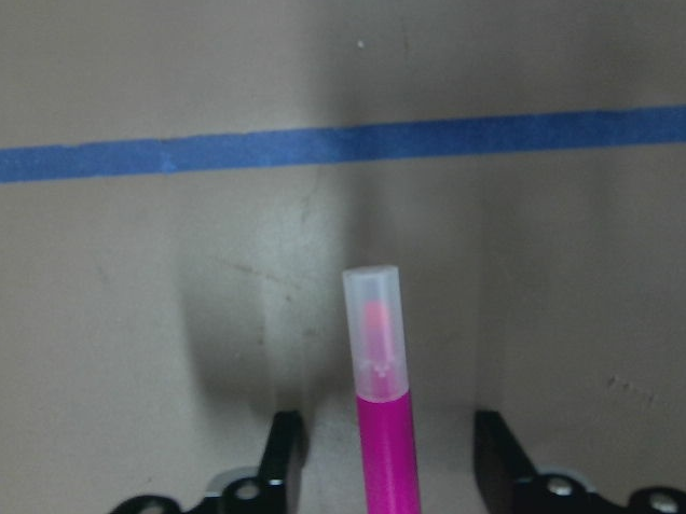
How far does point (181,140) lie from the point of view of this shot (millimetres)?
Approximately 144 mm.

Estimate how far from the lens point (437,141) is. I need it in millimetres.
Approximately 139 mm.

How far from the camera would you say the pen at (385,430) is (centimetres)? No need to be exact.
Approximately 14 cm.

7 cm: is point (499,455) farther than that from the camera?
Yes.

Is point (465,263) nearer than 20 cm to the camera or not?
Yes.

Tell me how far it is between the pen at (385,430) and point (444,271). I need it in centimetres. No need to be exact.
Approximately 5 cm.

